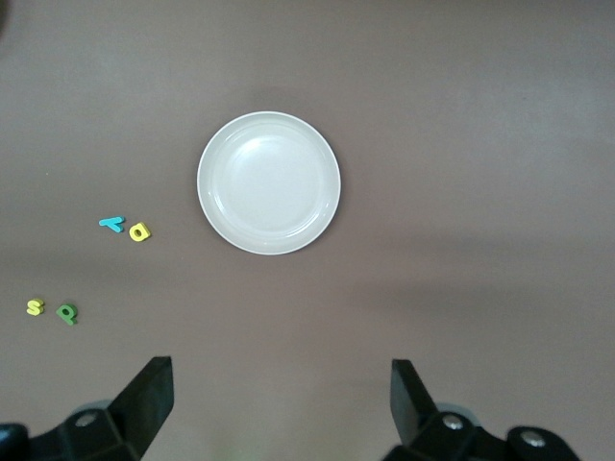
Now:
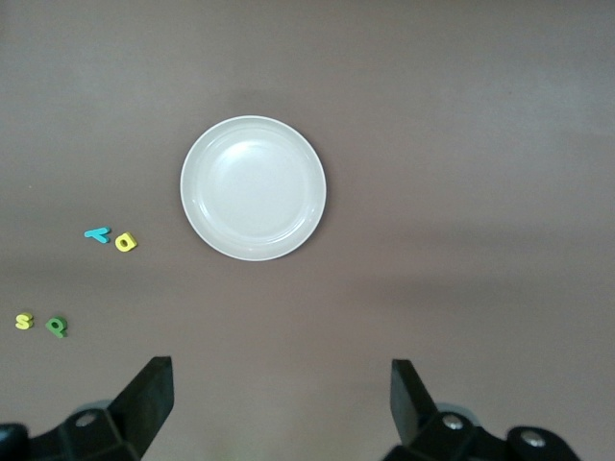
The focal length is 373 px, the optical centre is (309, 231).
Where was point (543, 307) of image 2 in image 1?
[548, 310]
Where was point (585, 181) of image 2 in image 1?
[594, 188]
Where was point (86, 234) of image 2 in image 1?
[100, 223]
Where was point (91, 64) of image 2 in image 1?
[114, 55]
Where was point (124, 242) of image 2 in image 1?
[138, 232]
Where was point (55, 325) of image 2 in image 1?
[65, 311]
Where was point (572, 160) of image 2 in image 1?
[581, 167]
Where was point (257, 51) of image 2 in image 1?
[278, 48]
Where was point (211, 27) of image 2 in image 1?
[234, 23]
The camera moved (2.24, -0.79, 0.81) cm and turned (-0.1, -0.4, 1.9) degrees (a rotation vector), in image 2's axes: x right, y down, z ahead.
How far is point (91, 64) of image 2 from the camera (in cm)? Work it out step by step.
In image 1: (114, 55)
Lens distortion: small
Corrected for the turn = (114, 55) rotated by (0.1, 0.4, -1.9) degrees = (111, 61)
Disparity in x = 111 - 91 = 20 px
Pixels from centre = 111 - 309 = -198 px
Depth = (focal length * move right - pixels from centre * move ahead) / disparity = (373 * 2.24 - (-198) * 0.81) / 20 = (835.52 - (-160.38)) / 20 = 995.9 / 20 = 49.8 cm
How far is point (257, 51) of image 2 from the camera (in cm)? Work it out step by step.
In image 1: (278, 48)
Lens distortion: small
Corrected for the turn = (278, 48) rotated by (0.1, 0.4, -1.9) degrees = (275, 48)
Disparity in x = 275 - 257 = 18 px
Pixels from centre = 275 - 309 = -34 px
Depth = (focal length * move right - pixels from centre * move ahead) / disparity = (373 * 2.24 - (-34) * 0.81) / 18 = (835.52 - (-27.54)) / 18 = 863.06 / 18 = 47.9 cm
